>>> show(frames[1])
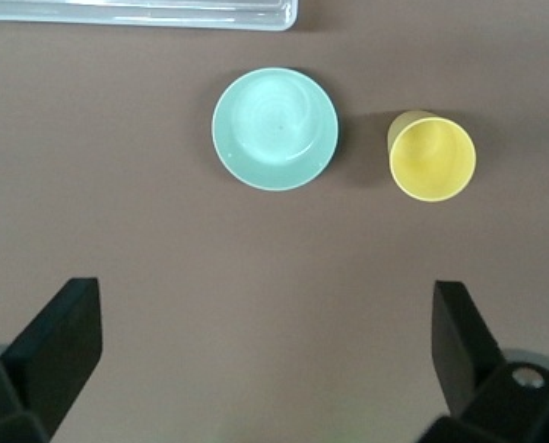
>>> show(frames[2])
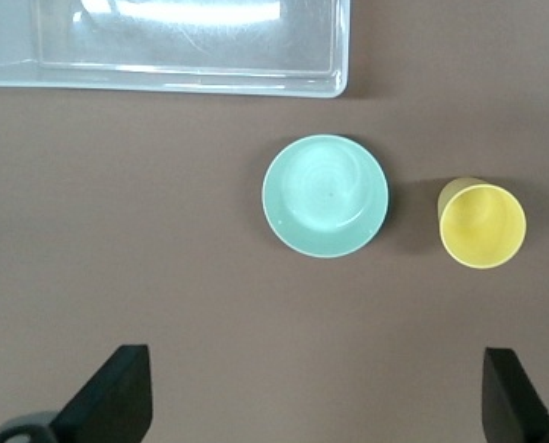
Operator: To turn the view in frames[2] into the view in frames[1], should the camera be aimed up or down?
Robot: down
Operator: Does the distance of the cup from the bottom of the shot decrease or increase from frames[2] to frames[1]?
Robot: increase
